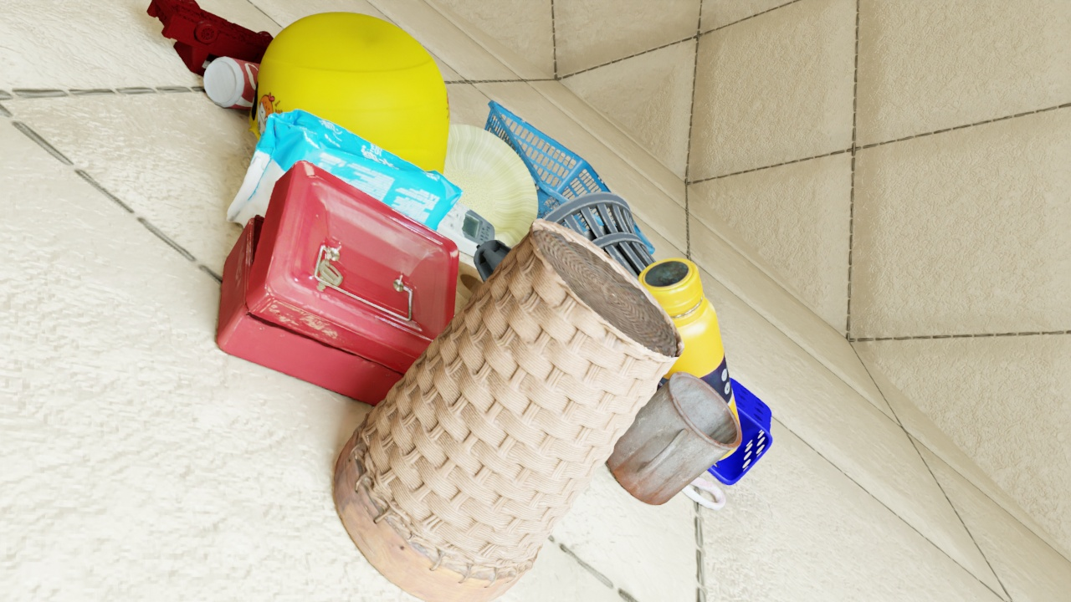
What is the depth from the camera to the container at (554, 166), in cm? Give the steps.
Edges: (492, 100), (558, 207)
True size parallel to the image plane ≈ 22.2 cm
Apparent size = √((558 - 492)² + (207 - 100)²) = 126 px
Focal length ≈ 770 px
Distance = focal length · true size / apparent size = 770 · 22.2 / 126 = 135.7 cm
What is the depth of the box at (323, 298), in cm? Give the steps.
Edges: (244, 227), (439, 334)
True size parallel to the image plane ≈ 17.1 cm
Apparent size = √((439 - 244)² + (334 - 227)²) = 222 px
Distance = focal length · true size / apparent size = 770 · 17.1 / 222 = 59.3 cm
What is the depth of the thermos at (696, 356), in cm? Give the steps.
Edges: (694, 263), (738, 422)
True size parallel to the image plane ≈ 17.3 cm
Apparent size = √((738 - 694)² + (422 - 263)²) = 165 px
Distance = focal length · true size / apparent size = 770 · 17.3 / 165 = 80.7 cm
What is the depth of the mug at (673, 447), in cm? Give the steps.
Edges: (621, 486), (720, 396)
True size parallel to the image plane ≈ 12.9 cm
Apparent size = √((720 - 621)² + (486 - 396)²) = 134 px
Distance = focal length · true size / apparent size = 770 · 12.9 / 134 = 74.1 cm
